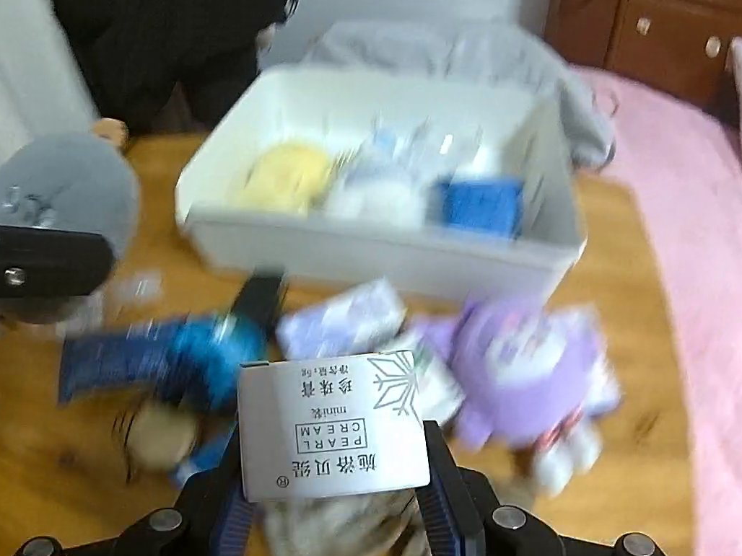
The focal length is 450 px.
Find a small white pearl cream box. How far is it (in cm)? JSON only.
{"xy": [333, 430], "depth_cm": 8.9}
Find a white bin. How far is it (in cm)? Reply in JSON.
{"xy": [391, 249], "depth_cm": 30.4}
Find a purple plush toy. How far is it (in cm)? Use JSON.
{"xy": [521, 380], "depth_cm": 24.7}
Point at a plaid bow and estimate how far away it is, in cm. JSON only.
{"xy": [348, 539], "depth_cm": 24.4}
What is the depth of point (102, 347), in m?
0.314
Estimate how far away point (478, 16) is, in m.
0.848
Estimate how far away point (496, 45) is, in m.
0.663
